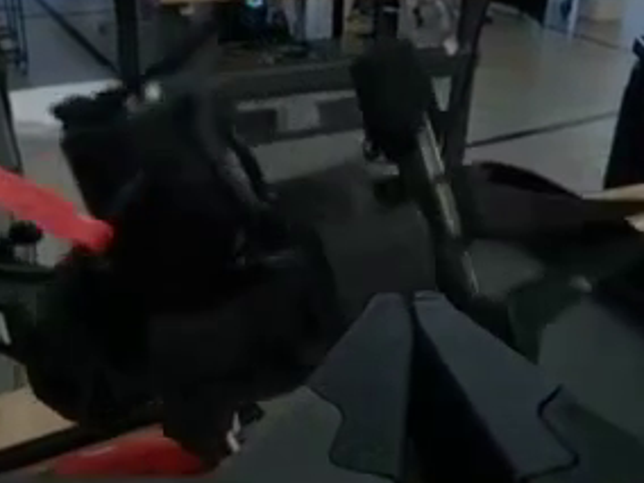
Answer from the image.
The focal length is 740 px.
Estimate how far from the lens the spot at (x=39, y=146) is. That's 2253mm.
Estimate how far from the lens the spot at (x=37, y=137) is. That's 2240mm.
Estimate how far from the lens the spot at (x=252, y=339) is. That's 280mm.
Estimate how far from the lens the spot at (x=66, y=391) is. That's 327mm.
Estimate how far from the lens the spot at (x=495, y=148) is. That's 3341mm.
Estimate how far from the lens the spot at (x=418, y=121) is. That's 266mm.
